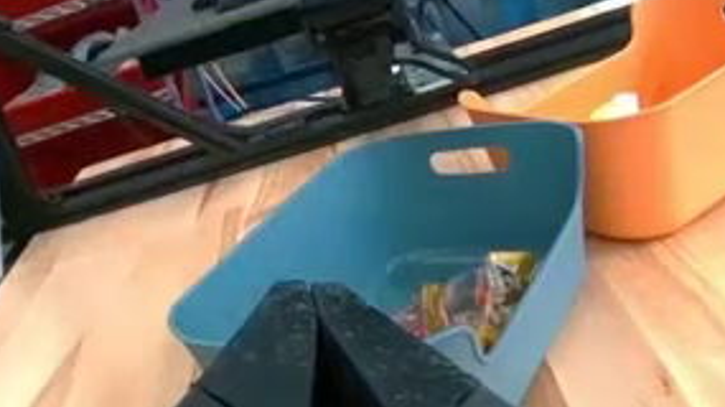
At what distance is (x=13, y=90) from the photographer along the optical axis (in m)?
2.26

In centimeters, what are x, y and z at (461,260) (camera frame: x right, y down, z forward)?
(5.3, 3.2, 48.1)

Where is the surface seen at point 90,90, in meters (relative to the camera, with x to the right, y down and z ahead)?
(-0.244, -0.102, 0.715)

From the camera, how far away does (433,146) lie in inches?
18.39

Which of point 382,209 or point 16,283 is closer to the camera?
point 382,209

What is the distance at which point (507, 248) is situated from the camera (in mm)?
471

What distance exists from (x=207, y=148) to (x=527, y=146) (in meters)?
0.39

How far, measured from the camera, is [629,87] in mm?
579

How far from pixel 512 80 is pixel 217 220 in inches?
11.27

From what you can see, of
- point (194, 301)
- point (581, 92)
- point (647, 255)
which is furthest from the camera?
point (581, 92)

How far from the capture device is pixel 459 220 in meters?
0.48

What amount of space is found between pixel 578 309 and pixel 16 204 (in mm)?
544

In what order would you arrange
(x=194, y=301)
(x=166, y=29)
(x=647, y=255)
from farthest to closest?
(x=166, y=29) → (x=647, y=255) → (x=194, y=301)

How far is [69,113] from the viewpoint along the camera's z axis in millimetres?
2201

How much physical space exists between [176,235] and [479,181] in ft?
0.99

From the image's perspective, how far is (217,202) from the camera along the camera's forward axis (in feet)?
2.34

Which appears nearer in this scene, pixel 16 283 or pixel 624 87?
pixel 624 87

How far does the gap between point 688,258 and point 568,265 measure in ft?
0.29

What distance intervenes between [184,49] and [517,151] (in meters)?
0.85

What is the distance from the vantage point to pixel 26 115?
86.68 inches

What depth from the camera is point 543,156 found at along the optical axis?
17.29 inches

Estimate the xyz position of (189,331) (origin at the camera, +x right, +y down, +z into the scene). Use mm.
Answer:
(-79, 58, 370)

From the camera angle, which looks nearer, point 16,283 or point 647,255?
point 647,255
